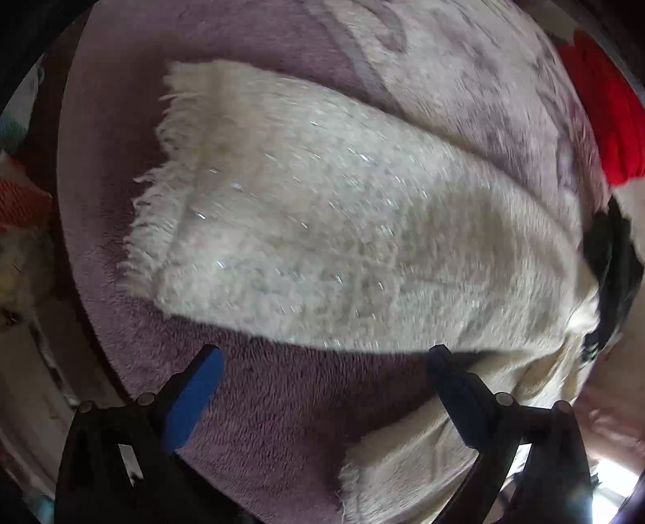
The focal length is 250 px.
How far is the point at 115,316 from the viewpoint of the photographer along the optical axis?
11.0 centimetres

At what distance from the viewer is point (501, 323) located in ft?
0.51

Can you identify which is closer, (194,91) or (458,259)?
(194,91)

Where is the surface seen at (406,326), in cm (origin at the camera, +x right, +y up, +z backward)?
(5.4, -4.1, -15.1)

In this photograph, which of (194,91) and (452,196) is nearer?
(194,91)

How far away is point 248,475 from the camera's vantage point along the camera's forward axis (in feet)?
0.44

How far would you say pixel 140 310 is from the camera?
0.12m

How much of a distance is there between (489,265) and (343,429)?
158mm

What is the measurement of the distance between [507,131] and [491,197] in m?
0.11

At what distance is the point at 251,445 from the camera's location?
13.4 centimetres

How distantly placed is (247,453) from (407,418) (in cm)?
12.1

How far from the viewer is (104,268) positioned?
0.11 m

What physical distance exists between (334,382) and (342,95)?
0.18 metres

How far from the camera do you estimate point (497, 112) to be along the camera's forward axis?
179 mm

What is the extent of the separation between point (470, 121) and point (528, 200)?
9.0cm

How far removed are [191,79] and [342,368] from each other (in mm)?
205

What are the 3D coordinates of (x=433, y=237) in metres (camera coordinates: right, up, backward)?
(0.070, 0.016, -0.148)

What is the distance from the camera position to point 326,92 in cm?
12.8

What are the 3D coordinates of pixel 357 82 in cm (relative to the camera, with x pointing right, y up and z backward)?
(2.4, 12.1, -13.5)

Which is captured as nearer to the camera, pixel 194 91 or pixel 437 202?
pixel 194 91

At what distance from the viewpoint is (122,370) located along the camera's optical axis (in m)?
0.11
